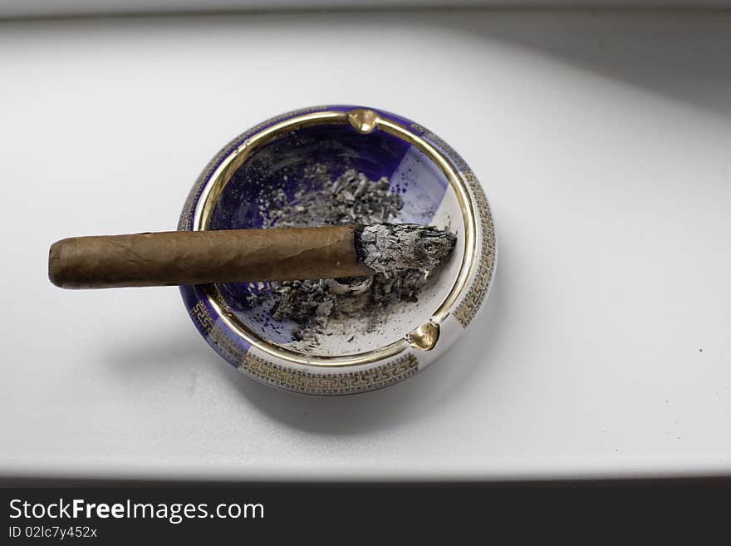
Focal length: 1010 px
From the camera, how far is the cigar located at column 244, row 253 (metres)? The depth is 0.335 metres.
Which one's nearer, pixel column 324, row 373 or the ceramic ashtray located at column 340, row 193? Pretty sure it's pixel column 324, row 373.
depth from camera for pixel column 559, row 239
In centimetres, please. The camera is 38.7 centimetres from pixel column 559, row 239.
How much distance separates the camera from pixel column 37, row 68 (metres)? Roughly 0.419 metres.
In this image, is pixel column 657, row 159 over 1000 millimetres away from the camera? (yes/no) no
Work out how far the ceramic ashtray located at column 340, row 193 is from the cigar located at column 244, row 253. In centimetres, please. About 6.0 centimetres, straight-line.
